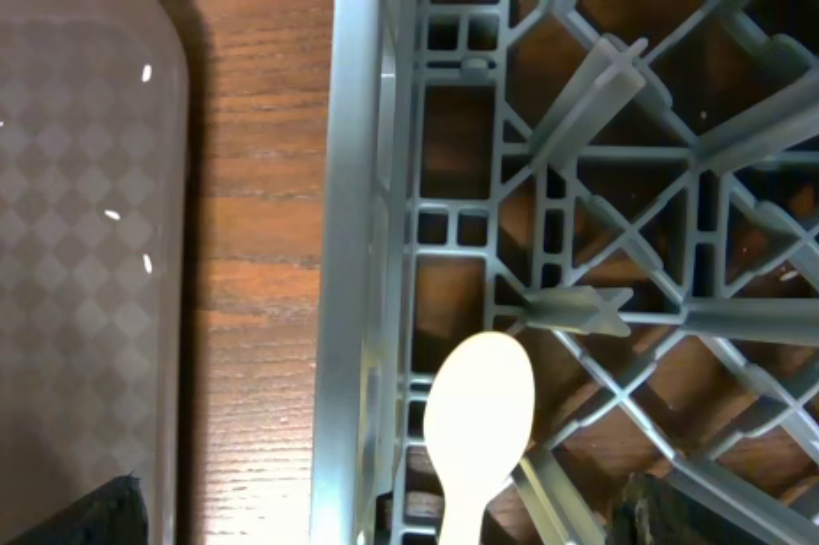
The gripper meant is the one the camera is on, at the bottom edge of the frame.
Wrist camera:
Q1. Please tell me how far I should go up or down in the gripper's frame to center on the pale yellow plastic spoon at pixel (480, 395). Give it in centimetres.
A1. Down by 2.4 centimeters

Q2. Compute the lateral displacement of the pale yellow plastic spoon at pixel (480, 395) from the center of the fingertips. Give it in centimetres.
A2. Right by 3.3 centimeters

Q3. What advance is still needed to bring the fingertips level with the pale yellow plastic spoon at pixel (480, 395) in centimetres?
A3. Approx. 7.7 centimeters

